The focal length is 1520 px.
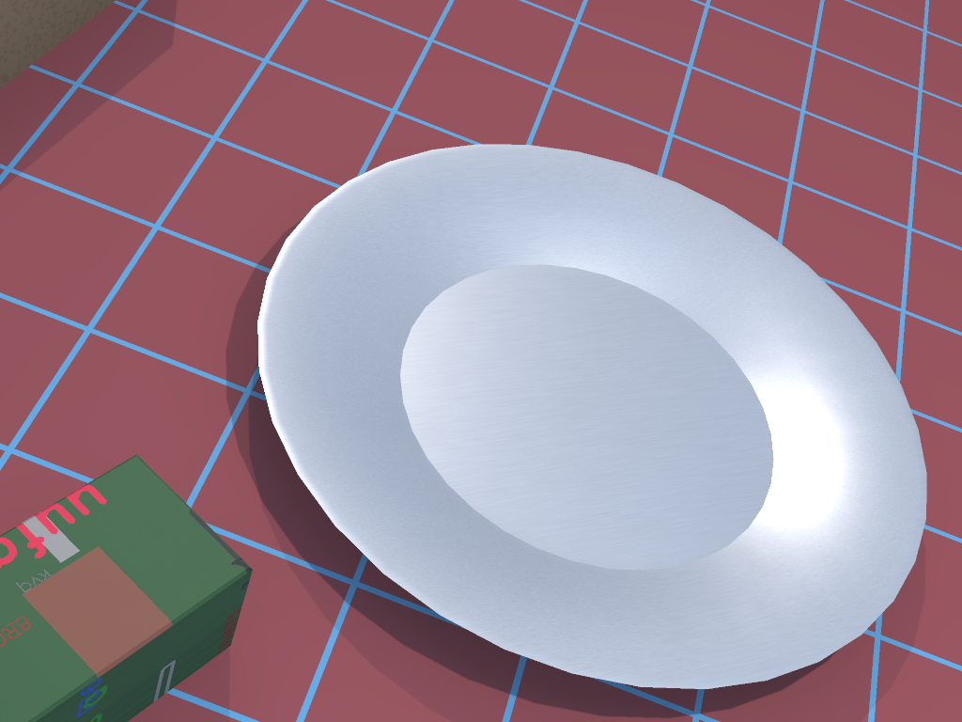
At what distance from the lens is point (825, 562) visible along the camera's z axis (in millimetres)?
463

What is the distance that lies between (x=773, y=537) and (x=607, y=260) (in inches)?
4.77

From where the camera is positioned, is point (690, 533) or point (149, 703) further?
point (690, 533)

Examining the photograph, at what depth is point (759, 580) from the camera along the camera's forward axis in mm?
454

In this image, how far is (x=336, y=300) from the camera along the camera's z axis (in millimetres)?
480

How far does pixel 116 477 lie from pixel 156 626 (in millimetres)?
44

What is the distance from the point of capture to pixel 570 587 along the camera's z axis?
43.5 cm

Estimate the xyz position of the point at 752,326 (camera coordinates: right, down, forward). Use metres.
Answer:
(0.095, -0.012, 0.531)

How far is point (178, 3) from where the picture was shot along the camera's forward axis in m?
0.579

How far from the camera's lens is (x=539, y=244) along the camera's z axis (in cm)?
53.3

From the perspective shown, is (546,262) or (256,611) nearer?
(256,611)

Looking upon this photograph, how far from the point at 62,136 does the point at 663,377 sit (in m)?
0.218

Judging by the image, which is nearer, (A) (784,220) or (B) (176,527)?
(B) (176,527)

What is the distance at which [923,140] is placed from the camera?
0.656 meters

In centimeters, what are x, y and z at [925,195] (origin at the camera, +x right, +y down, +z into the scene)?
(18.4, -6.9, 63.0)

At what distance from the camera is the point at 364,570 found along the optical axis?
0.430 metres

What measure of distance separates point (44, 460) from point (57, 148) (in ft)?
0.430
